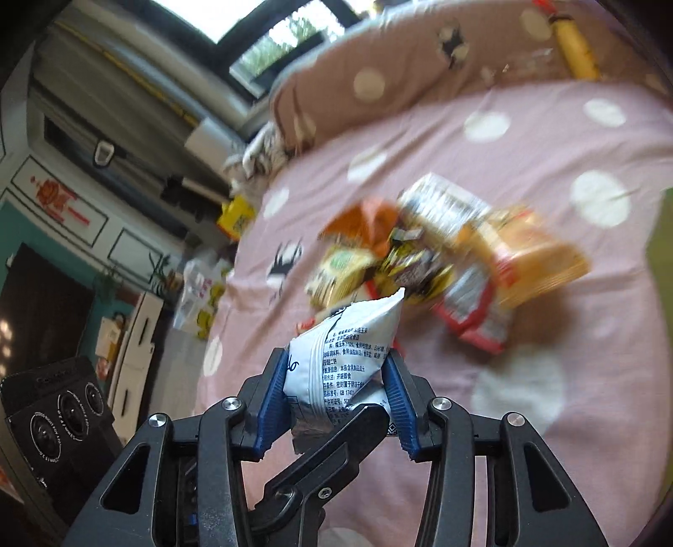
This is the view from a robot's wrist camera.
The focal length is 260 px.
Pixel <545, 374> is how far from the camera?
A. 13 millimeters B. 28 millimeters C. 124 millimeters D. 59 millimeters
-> C
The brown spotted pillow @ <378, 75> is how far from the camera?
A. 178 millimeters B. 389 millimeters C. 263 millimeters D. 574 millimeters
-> B
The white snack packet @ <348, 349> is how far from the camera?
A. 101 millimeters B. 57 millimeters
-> A
